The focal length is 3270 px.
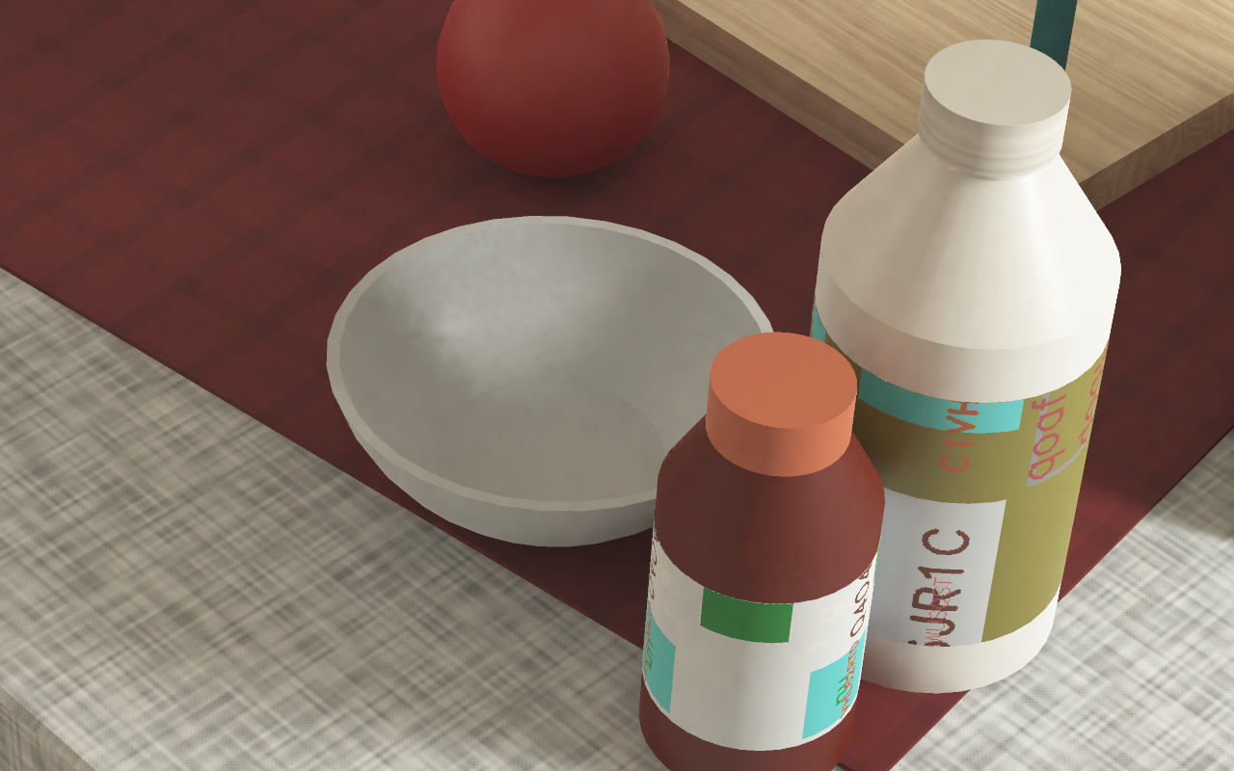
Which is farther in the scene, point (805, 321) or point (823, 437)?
point (805, 321)

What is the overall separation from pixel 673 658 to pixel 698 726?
0.056 ft

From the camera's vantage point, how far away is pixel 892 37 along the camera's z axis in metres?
0.908

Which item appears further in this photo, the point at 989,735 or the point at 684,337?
the point at 684,337

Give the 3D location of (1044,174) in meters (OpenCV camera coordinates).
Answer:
(0.088, -0.043, 0.671)

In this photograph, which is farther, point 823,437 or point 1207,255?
point 1207,255

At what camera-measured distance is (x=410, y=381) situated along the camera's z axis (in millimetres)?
790

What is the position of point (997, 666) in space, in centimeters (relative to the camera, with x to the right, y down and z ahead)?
(8.6, 6.3, 73.7)

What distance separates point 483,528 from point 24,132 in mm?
214

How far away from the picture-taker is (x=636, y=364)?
80.3 cm

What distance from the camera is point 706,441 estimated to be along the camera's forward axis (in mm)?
670

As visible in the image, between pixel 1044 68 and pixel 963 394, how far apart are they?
0.069 metres

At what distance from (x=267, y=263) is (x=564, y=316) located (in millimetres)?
85

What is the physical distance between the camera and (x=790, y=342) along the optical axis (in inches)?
26.48

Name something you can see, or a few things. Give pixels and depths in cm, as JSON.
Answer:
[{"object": "bottle", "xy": [762, 567], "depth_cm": 66.5}]

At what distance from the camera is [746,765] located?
70.4cm

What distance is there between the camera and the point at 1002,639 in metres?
0.732

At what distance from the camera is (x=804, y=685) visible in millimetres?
690
